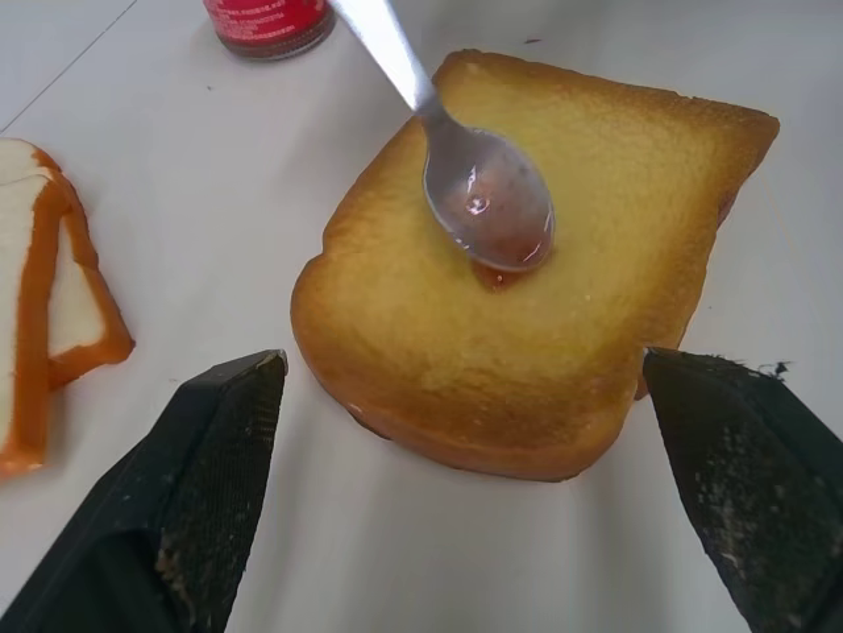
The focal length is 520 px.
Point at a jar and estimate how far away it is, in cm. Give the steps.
Location: (258, 29)
Edges: (215, 30), (331, 30)
Size in pixels = 331 - 215 = 116 px
Actual size: about 5.3 cm
Depth = focal length * actual size / size in pixels = 520 * 5.3 / 116 = 23.8 cm
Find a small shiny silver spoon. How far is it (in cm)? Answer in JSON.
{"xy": [488, 194], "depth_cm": 12.8}
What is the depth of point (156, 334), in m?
0.179
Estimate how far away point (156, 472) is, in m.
0.062
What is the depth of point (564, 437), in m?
0.115
